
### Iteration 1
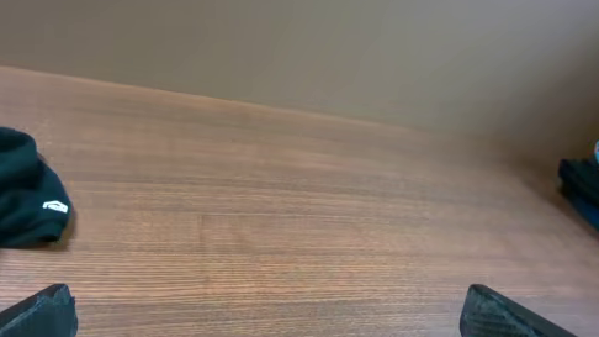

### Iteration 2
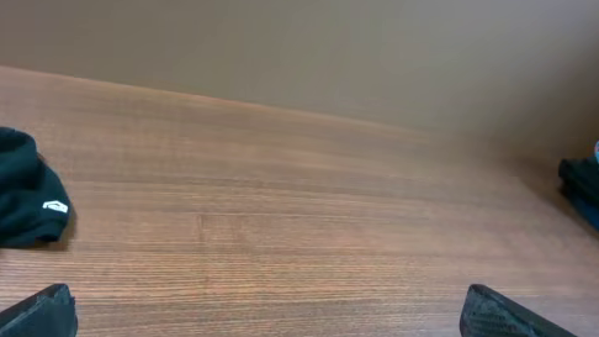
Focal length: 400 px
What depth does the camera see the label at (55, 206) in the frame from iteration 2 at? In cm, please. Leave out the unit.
30.0
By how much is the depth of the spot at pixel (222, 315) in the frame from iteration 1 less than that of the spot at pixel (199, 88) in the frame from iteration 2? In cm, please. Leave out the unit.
31.4
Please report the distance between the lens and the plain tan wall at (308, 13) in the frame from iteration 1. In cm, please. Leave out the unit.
58.2
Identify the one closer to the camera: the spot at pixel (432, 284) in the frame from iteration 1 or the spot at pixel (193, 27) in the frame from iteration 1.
spot at pixel (432, 284) in the frame from iteration 1
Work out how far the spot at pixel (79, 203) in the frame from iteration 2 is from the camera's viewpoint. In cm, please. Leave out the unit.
33.4
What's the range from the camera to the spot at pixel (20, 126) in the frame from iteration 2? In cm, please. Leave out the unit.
39.8
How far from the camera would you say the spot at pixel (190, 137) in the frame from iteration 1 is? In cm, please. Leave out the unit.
48.4
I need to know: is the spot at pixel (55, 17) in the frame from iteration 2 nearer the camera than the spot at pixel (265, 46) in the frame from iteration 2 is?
yes
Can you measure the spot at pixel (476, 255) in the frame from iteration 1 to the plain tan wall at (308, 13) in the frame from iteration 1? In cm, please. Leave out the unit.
39.1
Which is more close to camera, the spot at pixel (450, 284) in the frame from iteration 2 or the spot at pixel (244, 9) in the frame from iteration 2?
spot at pixel (450, 284) in the frame from iteration 2
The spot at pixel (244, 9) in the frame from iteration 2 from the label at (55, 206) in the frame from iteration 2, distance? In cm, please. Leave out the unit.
37.6
